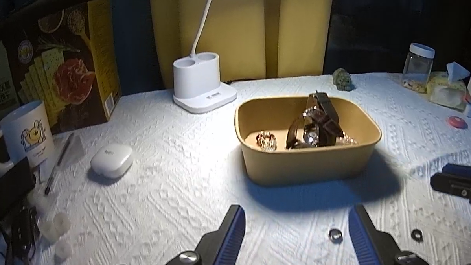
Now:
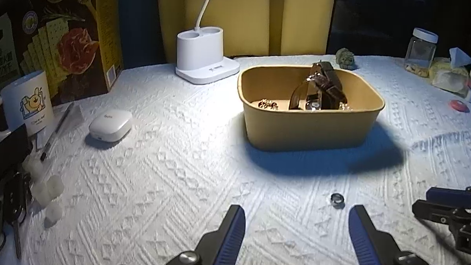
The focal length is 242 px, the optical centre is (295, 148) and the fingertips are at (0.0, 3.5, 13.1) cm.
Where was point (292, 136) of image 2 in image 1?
[290, 172]
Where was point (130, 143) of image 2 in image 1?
[132, 179]
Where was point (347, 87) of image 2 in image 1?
[344, 116]
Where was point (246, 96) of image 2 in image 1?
[243, 131]
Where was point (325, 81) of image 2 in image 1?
[321, 116]
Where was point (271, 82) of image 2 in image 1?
[268, 113]
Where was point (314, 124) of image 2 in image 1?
[312, 159]
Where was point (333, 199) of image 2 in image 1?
[331, 234]
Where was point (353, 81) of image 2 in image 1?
[350, 109]
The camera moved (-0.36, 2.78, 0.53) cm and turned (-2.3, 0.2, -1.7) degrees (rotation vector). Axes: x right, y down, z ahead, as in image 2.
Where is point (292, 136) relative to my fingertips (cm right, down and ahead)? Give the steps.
In image 1: (290, 172)
Lens distortion: small
Corrected for the turn = (290, 172) rotated by (2.3, -0.2, 1.7) degrees = (289, 162)
Parallax in y = 162 - 136 = 26 px
Pixels from centre = 162 - 148 = 14 px
Depth = (focal length · move down - pixels from centre · move ahead) / parallax = (242 · 2.78 - 14 · 0.53) / 26 = (672.76 - 7.42) / 26 = 665.34 / 26 = 25.6 cm
Right of the camera = (x - centre x) · depth / focal length = (292 - 295) · 25.6 / 242 = -0.3 cm
Down from the camera = (y - centre y) · depth / focal length = (136 - 148) · 25.6 / 242 = -1.3 cm
From the fingertips = (right, down, depth) - fingertips = (-0.3, -1.3, 25.6) - (0.0, 3.5, 13.1) = (-0.3, -4.8, 12.5) cm
Between the fingers? no
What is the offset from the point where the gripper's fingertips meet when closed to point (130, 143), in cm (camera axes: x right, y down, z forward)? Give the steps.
In image 1: (132, 179)
Lens distortion: too large to triangulate
Depth ≈ 23.7 cm
Right of the camera ≈ -19.4 cm
Down from the camera ≈ -0.6 cm
From the fingertips = (right, down, depth) - fingertips = (-19.4, -0.6, 23.7) - (0.0, 3.5, 13.1) = (-19.4, -4.1, 10.6) cm
Between the fingers? no
